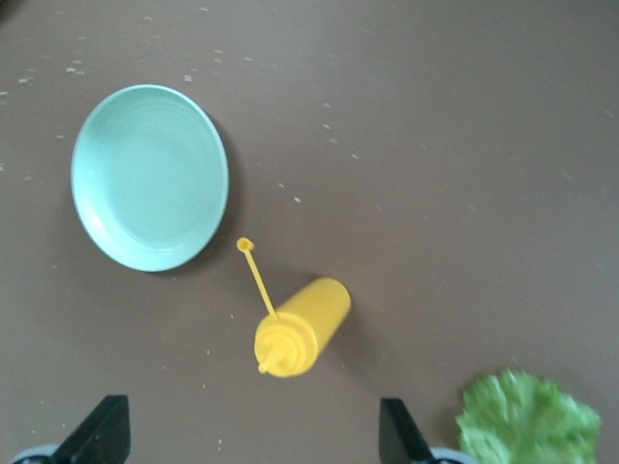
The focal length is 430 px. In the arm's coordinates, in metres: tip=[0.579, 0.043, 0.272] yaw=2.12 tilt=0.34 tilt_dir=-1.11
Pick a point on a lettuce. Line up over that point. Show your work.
Lettuce: at (524, 427)
Spot straight below the gripper: (367, 288)
Gap right in the image ≈ 0.143 m
Gap up in the image ≈ -0.119 m
Image right, in the arm's axes = (cos(yaw), sin(yaw)) = (cos(2.12), sin(2.12)) = (-0.522, 0.853)
Image up, in the arm's axes = (-sin(yaw), cos(yaw)) = (-0.853, -0.522)
Move = gap right × image right + gap up × image up = 0.143 × (-0.522, 0.853) + (-0.119) × (-0.853, -0.522) = (0.027, 0.184) m
Goal = tip + move = (0.579, 0.043) + (0.027, 0.184) = (0.606, 0.227) m
Length of the move = √(0.027² + 0.184²) = 0.186 m
Lined up already (within 0.02 m)? 0.186 ≥ 0.02, so no
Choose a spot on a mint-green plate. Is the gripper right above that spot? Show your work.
Mint-green plate: at (149, 160)
Spot straight below the gripper: (367, 288)
Gap right in the image ≈ -0.241 m
Gap up in the image ≈ 0.136 m
Image right, in the arm's axes = (cos(yaw), sin(yaw)) = (cos(2.12), sin(2.12)) = (-0.522, 0.853)
Image up, in the arm's axes = (-sin(yaw), cos(yaw)) = (-0.853, -0.522)
Move = gap right × image right + gap up × image up = -0.241 × (-0.522, 0.853) + 0.136 × (-0.853, -0.522) = (0.010, -0.277) m
Goal = tip + move = (0.579, 0.043) + (0.010, -0.277) = (0.589, -0.234) m
Length of the move = √(0.010² + (-0.277)²) = 0.277 m
Lined up (within 0.02 m)? 0.277 ≥ 0.02, so no
